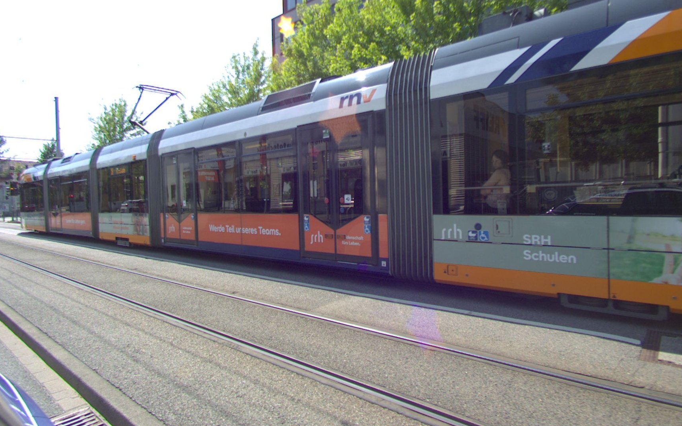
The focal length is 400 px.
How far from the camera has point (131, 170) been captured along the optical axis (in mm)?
11215

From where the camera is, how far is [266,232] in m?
7.34

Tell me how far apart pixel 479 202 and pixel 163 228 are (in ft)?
26.8

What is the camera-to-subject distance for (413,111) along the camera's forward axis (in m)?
5.32

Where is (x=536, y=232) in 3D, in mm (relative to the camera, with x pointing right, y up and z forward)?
(2136, -207, 4362)

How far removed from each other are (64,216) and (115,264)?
868cm

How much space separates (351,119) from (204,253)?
16.2 feet

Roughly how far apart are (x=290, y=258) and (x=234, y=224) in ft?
5.76

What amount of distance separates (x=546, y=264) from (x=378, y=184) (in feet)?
7.75

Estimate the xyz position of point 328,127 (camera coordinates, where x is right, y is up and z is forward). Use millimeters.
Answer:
(-207, 1322, 6242)

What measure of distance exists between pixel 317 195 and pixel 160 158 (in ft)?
18.5

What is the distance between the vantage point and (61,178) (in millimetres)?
15483

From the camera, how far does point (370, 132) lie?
573 cm

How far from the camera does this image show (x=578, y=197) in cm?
422

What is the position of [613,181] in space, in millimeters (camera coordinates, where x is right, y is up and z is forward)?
(2701, 305, 3969)

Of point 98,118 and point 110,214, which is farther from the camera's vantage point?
point 98,118

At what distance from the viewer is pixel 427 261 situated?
5321 millimetres

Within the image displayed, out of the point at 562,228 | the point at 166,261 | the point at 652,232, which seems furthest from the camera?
the point at 166,261

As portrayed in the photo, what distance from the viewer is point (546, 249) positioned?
4293 millimetres

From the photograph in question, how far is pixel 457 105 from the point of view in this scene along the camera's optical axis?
4.94 m

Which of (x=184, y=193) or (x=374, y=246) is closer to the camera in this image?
(x=374, y=246)

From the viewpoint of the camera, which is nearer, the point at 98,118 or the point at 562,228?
the point at 562,228

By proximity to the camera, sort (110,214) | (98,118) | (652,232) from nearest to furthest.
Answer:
(652,232)
(110,214)
(98,118)
